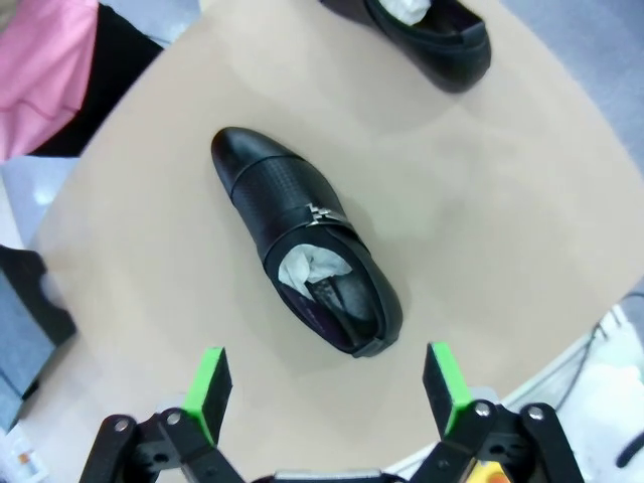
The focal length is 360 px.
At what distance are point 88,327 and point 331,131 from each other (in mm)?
454

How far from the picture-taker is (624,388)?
0.351m

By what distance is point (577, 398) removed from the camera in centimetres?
39.9

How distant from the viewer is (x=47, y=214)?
18.98 inches

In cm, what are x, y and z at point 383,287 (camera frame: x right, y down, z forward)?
(5.2, 3.2, 30.5)

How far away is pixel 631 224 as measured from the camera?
295mm

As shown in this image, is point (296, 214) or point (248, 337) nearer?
point (296, 214)

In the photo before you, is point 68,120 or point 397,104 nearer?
point 397,104

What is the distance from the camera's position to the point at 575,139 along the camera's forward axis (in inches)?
12.06

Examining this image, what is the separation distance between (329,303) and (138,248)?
0.286 m

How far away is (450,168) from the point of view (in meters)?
0.342

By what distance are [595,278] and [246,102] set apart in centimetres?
43.3

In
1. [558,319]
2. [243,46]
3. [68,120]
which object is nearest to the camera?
[558,319]

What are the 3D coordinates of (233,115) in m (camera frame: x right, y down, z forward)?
(-0.101, -0.154, 0.392)

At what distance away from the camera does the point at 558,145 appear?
312mm

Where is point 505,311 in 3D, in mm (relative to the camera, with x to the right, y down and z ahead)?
(187, 63, 338)

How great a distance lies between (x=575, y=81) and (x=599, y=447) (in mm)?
434

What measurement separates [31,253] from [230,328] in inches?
15.95

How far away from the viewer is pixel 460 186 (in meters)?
0.341

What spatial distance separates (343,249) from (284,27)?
0.277 m

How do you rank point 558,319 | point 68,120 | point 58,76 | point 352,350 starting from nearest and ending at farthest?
point 352,350, point 558,319, point 58,76, point 68,120

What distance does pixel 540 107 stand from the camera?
31.3cm
